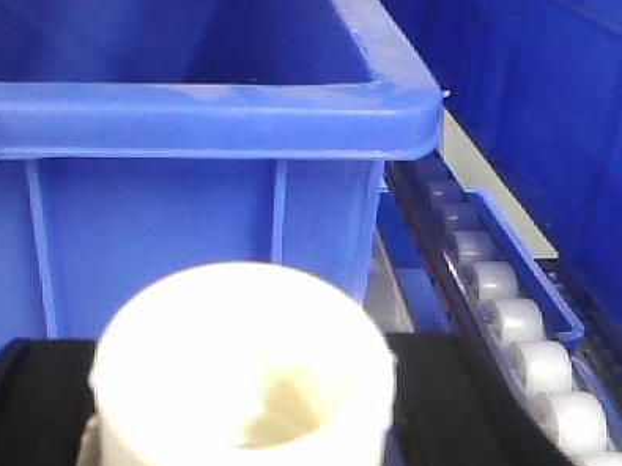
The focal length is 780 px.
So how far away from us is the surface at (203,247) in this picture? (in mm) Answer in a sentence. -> Seen from the camera, the surface at (203,247) lies at a depth of 229 millimetres.
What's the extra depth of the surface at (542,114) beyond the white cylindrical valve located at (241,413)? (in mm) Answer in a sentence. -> How much farther the surface at (542,114) is than the white cylindrical valve located at (241,413) from the camera: 382 millimetres.
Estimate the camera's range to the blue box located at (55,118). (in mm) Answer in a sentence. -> Measured from the camera, the blue box located at (55,118) is 183 millimetres away.
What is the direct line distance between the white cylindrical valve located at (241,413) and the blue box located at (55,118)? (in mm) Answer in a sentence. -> The white cylindrical valve located at (241,413) and the blue box located at (55,118) sit about 116 millimetres from each other.
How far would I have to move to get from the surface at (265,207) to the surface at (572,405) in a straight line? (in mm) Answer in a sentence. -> The surface at (265,207) and the surface at (572,405) are 197 millimetres apart.
